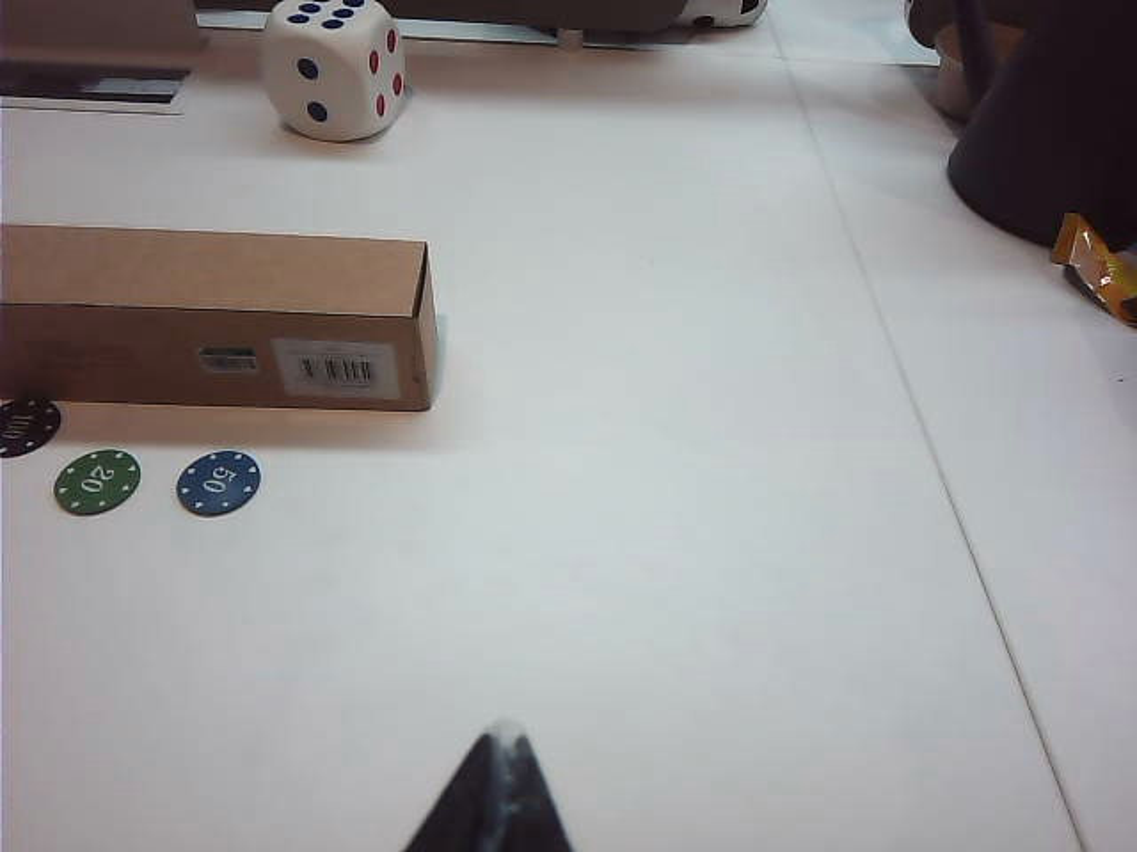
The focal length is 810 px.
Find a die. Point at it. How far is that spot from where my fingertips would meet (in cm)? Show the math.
Where the fingertips would meet: pixel (503, 737), depth ≈ 9.6 cm
Die: pixel (333, 66), depth ≈ 56.7 cm
Forward = object depth - fingertip depth = 56.7 - 9.6 = 47.1 cm
Right of the fingertips ≈ -16.2 cm
Down from the fingertips ≈ -28.6 cm
Straight-line distance = √(forward² + right² + down²) = √(47.1² + (-16.2)² + (-28.6)²) = 57.4 cm
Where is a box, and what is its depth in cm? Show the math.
Location: (116, 315)
Edges: (214, 403), (220, 233)
Size in the image = √((220 - 214)² + (403 - 233)²) = 170 px
Real size ≈ 8.9 cm
Depth = focal length × real size / size in the image = 810 × 8.9 / 170 = 42.4 cm
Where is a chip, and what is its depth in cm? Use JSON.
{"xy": [219, 483], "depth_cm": 39.9}
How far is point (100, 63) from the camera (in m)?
0.675
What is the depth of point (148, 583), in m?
0.364
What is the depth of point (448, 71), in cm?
69.7
